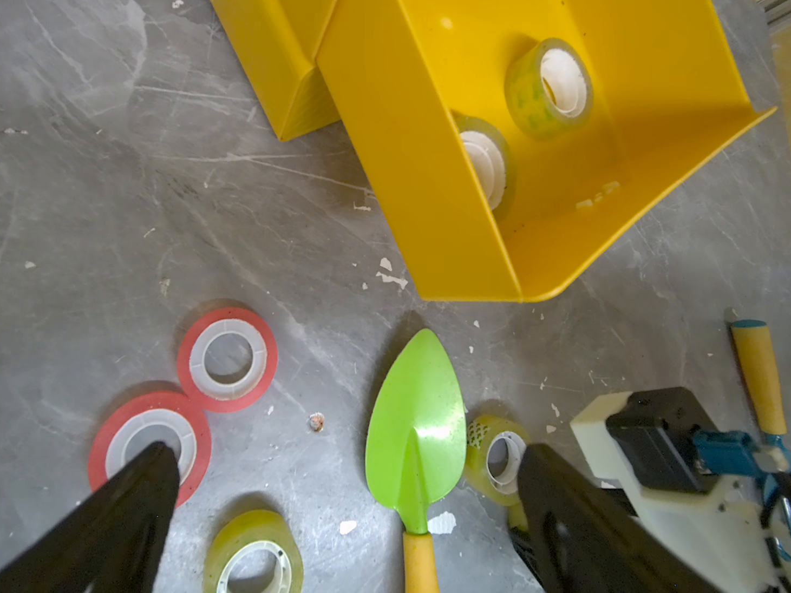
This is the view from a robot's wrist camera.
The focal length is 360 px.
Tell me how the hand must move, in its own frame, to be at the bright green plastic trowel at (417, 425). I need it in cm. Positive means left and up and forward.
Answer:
[-4.9, -10.7, 10.1]
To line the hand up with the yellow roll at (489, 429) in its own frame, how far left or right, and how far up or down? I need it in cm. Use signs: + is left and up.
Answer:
[-9.6, -11.1]
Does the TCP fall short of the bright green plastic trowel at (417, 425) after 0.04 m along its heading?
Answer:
yes
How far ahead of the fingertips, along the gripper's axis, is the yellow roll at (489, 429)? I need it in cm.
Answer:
10.1
